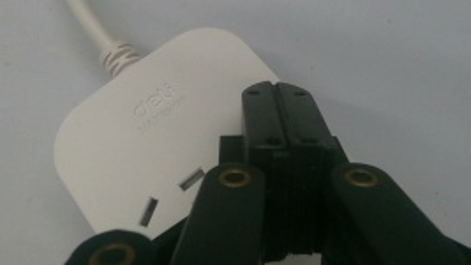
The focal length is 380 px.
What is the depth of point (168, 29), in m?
0.16
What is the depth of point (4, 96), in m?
0.15
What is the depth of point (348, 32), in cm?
16.0
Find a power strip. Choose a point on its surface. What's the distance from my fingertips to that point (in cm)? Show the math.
Where the fingertips would meet: pixel (261, 114), depth: about 11.2 cm
Power strip: pixel (149, 135), depth: about 11.3 cm
Ahead = object depth - fingertip depth = 11.3 - 11.2 = 0.1 cm
Right of the fingertips: about -3.3 cm
Down from the fingertips: about 0.6 cm
Straight-line distance = sqrt(ahead^2 + right^2 + down^2) = sqrt(0.1^2 + (-3.3)^2 + 0.6^2) = 3.4 cm
